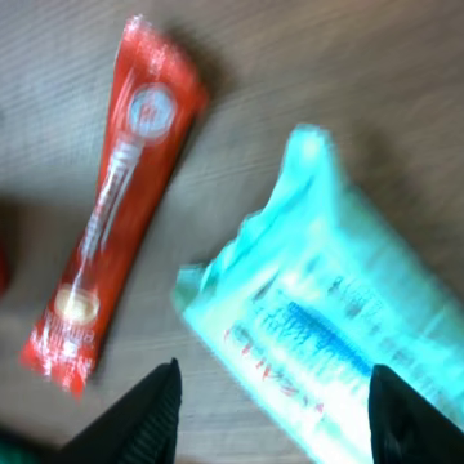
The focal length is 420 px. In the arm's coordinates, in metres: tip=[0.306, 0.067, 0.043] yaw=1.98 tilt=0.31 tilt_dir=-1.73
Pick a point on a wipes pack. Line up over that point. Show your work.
Wipes pack: at (317, 303)
Spot straight below the gripper: (296, 335)
Gap right in the picture ~ 0.006 m
Gap up in the picture ~ 0.011 m
Picture right, in the arm's axes = (cos(yaw), sin(yaw)) = (cos(1.98), sin(1.98)) = (-0.398, 0.917)
Picture up, in the arm's axes = (-sin(yaw), cos(yaw)) = (-0.917, -0.398)
Move = gap right * picture right + gap up * picture up = 0.006 * (-0.398, 0.917) + 0.011 * (-0.917, -0.398) = (-0.012, 0.001) m
Goal = tip + move = (0.306, 0.067) + (-0.012, 0.001) = (0.294, 0.068) m
Length of the move = sqrt((-0.012)**2 + 0.001**2) = 0.012 m
Lined up before the move (within 0.02 m)? 0.012 < 0.02, so yes
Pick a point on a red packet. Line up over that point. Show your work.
Red packet: at (159, 96)
Spot straight below the gripper: (296, 335)
Gap right in the picture ~ -0.050 m
Gap up in the picture ~ 0.065 m
Picture right, in the arm's axes = (cos(yaw), sin(yaw)) = (cos(1.98), sin(1.98)) = (-0.398, 0.917)
Picture up, in the arm's axes = (-sin(yaw), cos(yaw)) = (-0.917, -0.398)
Move = gap right * picture right + gap up * picture up = -0.050 * (-0.398, 0.917) + 0.065 * (-0.917, -0.398) = (-0.040, -0.072) m
Goal = tip + move = (0.306, 0.067) + (-0.040, -0.072) = (0.266, -0.005) m
Length of the move = sqrt((-0.040)**2 + (-0.072)**2) = 0.082 m
Lined up before the move (within 0.02 m)? 0.082 >= 0.02, so no
